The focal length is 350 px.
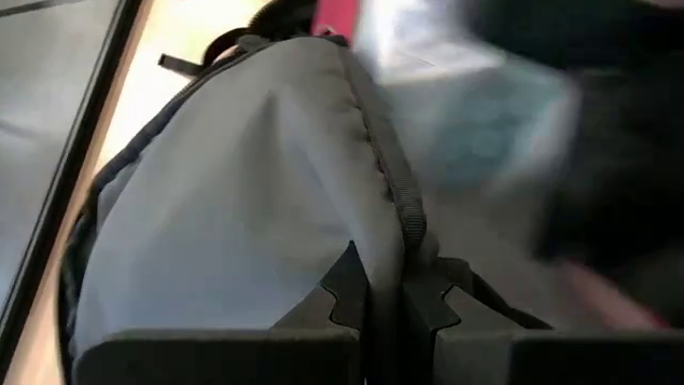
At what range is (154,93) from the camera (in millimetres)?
453

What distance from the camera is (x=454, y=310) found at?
0.208ft

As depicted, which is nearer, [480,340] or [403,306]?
[480,340]

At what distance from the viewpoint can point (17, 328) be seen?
0.43m

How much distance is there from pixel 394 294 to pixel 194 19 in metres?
0.50

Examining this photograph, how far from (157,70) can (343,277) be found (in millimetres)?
491

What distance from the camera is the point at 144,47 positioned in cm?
48.8

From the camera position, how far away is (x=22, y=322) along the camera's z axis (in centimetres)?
42.7

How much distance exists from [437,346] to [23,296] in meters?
0.57

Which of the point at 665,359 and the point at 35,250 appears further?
the point at 35,250

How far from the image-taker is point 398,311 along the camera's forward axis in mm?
78

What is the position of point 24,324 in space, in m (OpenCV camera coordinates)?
(-0.391, 0.162, 0.428)

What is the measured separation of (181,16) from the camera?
1.559 feet

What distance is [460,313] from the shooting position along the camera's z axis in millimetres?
62

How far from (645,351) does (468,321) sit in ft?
0.09

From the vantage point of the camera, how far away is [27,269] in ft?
1.44

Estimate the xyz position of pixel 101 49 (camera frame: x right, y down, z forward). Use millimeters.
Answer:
(-342, -204, 496)

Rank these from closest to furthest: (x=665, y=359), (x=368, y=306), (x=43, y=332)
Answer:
1. (x=665, y=359)
2. (x=368, y=306)
3. (x=43, y=332)

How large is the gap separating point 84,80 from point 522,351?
61.6 centimetres

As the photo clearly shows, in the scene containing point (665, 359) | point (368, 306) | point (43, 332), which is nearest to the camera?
point (665, 359)

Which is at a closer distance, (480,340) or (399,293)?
(480,340)

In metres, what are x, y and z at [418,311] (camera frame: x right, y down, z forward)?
(0.014, 0.022, 0.066)
